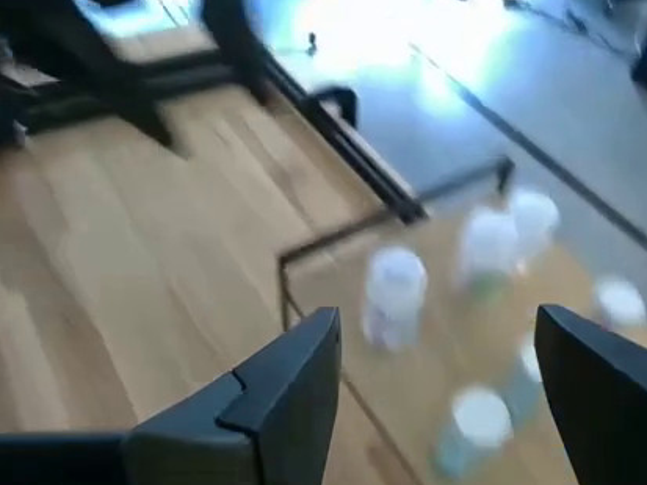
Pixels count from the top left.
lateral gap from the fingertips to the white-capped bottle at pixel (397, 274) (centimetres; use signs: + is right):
-1
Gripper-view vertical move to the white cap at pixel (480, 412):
down
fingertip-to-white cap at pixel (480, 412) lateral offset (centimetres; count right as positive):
+3
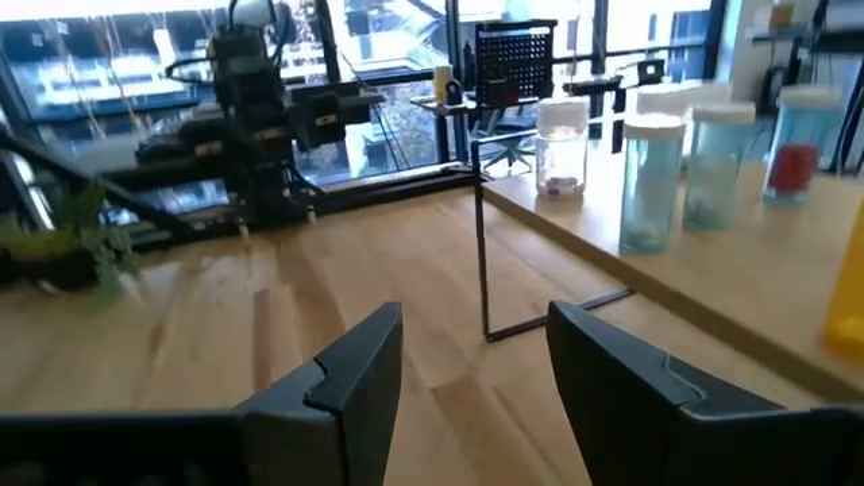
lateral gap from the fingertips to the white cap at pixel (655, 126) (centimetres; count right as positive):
+8
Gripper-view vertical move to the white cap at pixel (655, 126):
up
